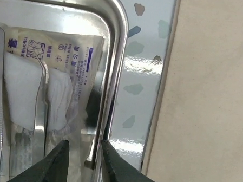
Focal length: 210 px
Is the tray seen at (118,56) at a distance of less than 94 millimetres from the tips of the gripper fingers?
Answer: Yes.
